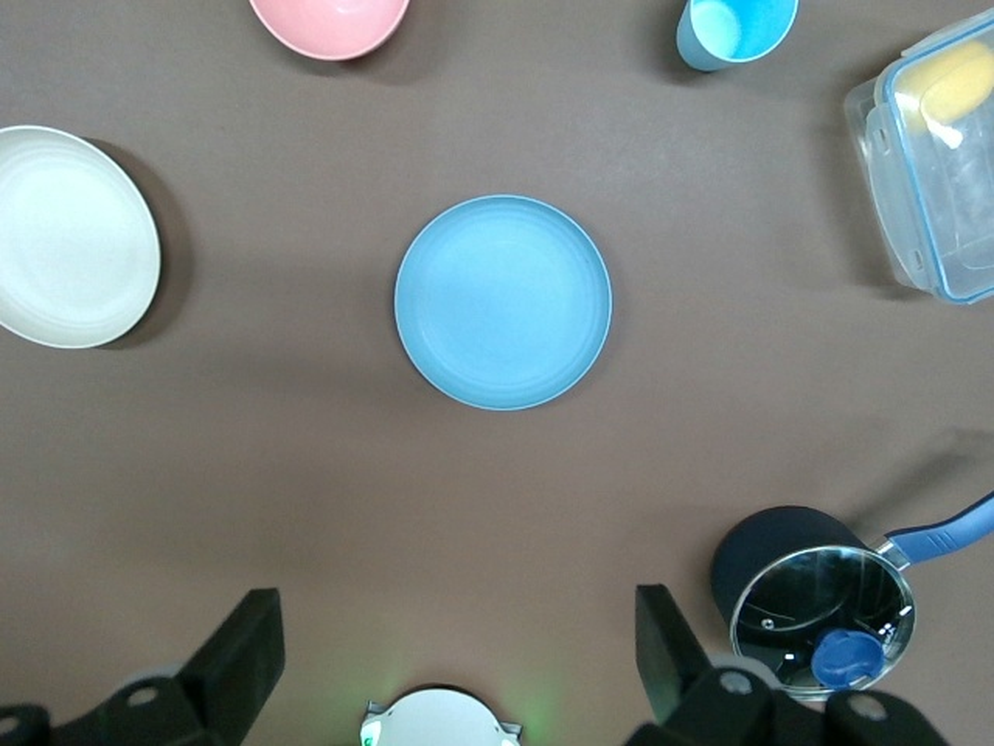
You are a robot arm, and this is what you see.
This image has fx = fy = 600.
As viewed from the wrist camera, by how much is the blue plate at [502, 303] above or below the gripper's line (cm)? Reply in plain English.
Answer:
In the gripper's frame, the blue plate at [502, 303] sits relative to its pointing line, up or down, at 8.0 cm up.
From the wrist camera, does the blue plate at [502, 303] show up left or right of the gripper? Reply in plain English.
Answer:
With the gripper as reference, the blue plate at [502, 303] sits to the right.
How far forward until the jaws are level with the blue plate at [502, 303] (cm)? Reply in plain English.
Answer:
Along where the gripper points, the separation between its tips and the blue plate at [502, 303] is 42.1 cm.
